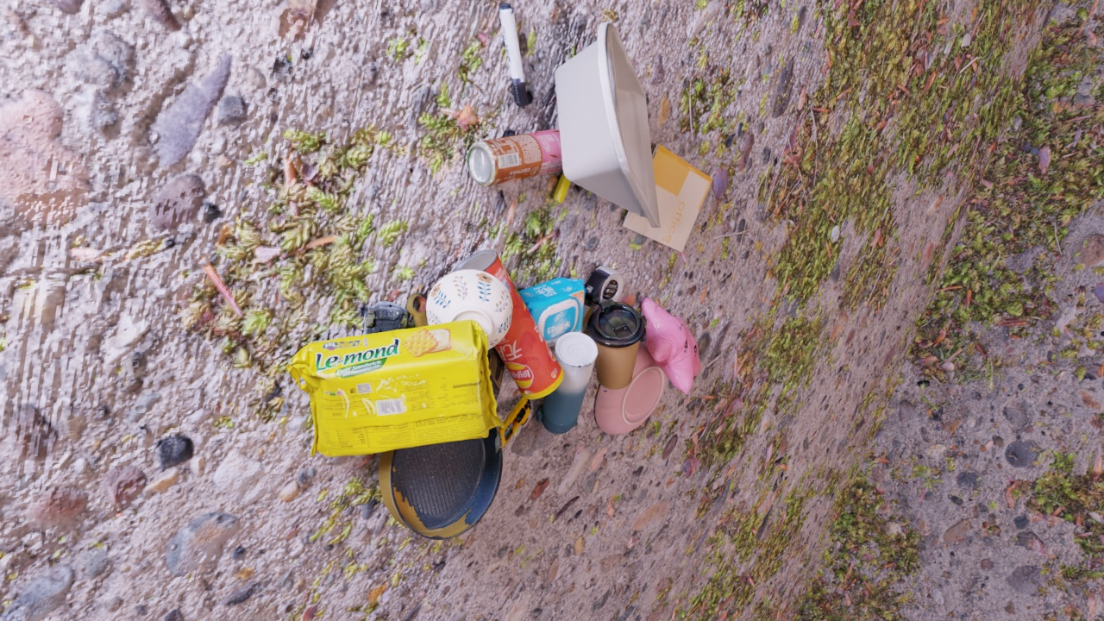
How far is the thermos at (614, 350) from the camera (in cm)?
129.9
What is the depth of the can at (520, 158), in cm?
104.3
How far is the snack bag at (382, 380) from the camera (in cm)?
97.1
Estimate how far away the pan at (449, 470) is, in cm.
109.5
